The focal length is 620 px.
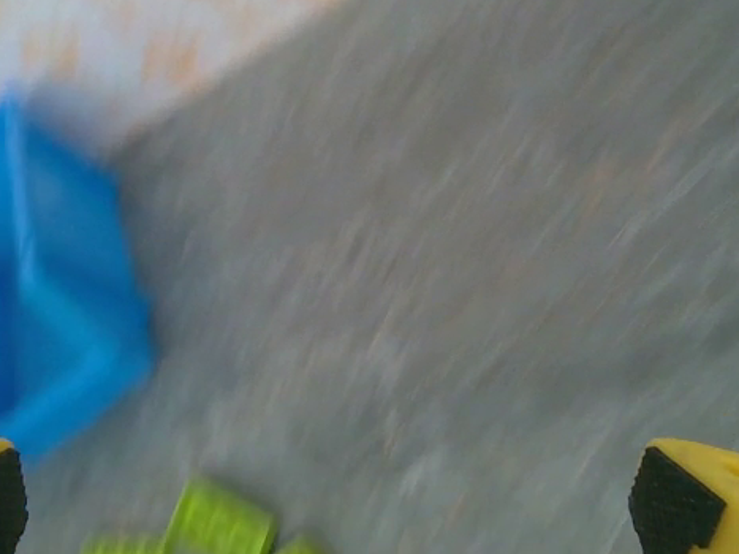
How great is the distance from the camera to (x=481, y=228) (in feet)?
1.191

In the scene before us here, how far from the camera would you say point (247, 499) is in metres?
0.358

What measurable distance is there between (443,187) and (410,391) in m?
0.127

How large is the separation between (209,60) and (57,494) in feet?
1.178

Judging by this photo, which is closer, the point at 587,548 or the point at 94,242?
the point at 587,548

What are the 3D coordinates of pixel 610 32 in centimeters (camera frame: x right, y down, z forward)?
(14.7, -14.9, 37.8)

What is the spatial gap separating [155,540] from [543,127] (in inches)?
13.19

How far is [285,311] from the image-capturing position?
399 millimetres

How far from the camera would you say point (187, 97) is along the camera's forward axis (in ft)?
1.749

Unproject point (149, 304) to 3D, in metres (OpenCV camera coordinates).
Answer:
(-0.164, 0.021, 0.451)

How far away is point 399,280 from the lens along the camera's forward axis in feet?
1.222

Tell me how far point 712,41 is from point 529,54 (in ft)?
0.333

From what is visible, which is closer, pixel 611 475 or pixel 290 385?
pixel 611 475

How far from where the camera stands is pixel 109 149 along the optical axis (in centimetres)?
55.3

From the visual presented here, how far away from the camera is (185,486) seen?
379mm

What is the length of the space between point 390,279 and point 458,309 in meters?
0.048

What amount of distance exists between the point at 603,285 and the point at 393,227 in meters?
0.128

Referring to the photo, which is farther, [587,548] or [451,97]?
[451,97]

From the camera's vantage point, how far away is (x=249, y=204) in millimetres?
448

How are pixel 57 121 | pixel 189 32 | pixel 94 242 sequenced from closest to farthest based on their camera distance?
pixel 94 242 → pixel 189 32 → pixel 57 121

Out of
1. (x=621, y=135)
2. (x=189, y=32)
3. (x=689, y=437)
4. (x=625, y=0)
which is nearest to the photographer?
(x=689, y=437)

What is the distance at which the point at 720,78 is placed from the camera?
0.338 metres

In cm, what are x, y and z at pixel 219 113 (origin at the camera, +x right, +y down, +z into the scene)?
(-12.7, -13.8, 50.6)
